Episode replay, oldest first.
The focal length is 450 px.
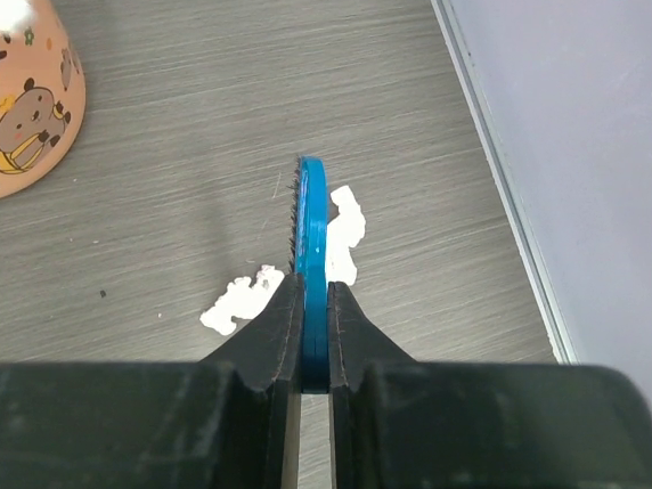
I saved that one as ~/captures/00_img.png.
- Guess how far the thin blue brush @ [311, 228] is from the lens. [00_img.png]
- 14 centimeters
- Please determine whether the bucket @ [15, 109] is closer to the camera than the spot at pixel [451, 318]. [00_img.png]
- yes
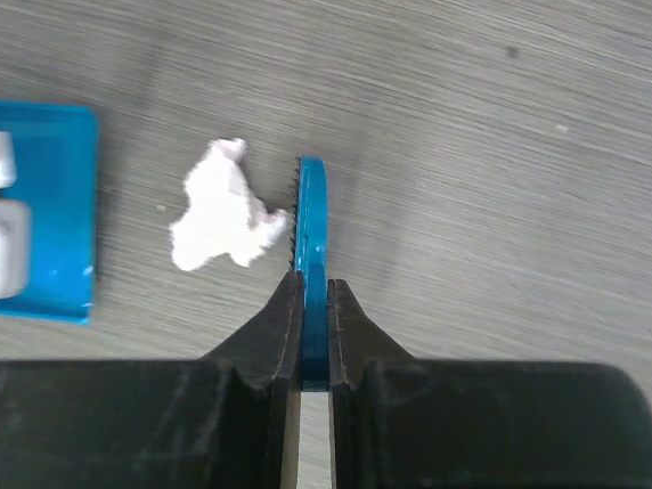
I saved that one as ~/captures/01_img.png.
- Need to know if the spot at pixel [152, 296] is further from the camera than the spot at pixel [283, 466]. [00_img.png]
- yes
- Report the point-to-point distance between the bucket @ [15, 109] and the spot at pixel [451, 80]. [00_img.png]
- 42 centimeters
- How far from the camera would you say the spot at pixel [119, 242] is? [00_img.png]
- 41 centimeters
